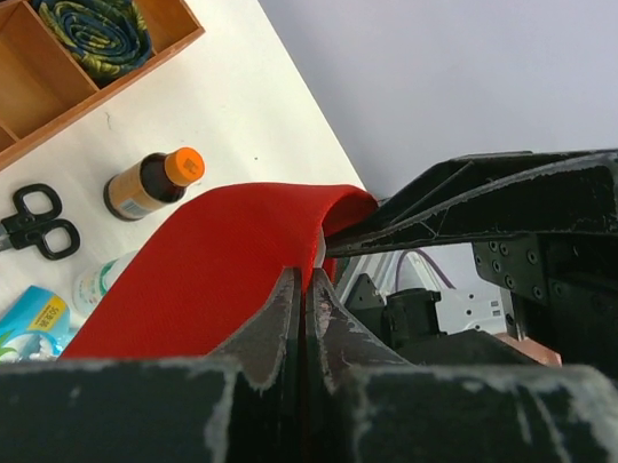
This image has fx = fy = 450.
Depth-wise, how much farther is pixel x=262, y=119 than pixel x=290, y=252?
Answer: 45.9 cm
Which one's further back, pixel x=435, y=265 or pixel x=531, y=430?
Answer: pixel x=435, y=265
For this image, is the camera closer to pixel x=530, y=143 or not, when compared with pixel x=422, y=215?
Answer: no
